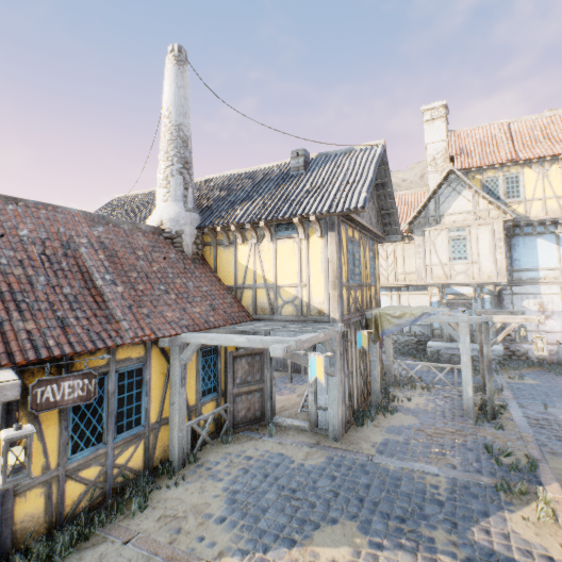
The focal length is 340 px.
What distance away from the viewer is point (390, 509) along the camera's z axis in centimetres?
626

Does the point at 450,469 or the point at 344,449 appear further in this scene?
the point at 344,449

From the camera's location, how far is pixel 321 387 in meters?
9.46

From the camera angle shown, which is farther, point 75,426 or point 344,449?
point 344,449

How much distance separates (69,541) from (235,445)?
3946 mm

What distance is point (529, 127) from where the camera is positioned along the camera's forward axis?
17338 mm

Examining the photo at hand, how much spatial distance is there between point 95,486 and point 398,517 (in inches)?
208

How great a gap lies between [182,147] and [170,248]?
11.2 feet

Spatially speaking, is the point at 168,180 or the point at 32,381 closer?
the point at 32,381

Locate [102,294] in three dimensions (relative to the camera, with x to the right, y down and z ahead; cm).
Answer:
(-354, 23, 686)

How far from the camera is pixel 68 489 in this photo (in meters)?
5.94

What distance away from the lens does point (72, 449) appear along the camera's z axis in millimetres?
5997

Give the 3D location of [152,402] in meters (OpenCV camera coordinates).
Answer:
(-2.73, 2.56, 7.51)

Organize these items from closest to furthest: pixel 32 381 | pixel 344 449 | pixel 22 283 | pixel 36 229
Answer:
pixel 32 381 → pixel 22 283 → pixel 36 229 → pixel 344 449

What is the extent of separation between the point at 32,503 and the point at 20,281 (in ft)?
11.2

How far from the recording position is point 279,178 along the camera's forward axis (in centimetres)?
1207

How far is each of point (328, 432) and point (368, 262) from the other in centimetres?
616

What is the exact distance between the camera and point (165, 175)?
420 inches

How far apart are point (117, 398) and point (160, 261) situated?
12.7ft

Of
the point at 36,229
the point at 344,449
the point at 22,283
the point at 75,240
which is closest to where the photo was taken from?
the point at 22,283

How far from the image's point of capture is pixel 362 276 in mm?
11731

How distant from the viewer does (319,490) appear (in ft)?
22.6

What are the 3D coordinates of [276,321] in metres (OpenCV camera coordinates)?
(-0.14, 1.14, 9.95)
